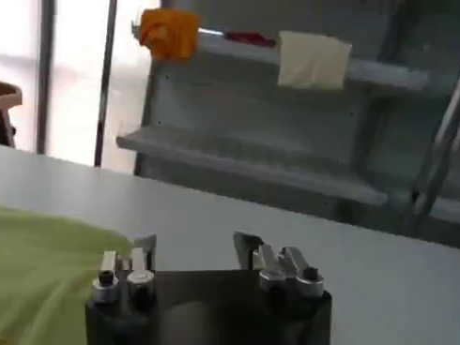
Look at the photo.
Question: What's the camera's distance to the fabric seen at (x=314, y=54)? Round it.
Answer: ~0.90 meters

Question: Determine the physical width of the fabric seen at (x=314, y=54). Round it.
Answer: ~0.19 meters

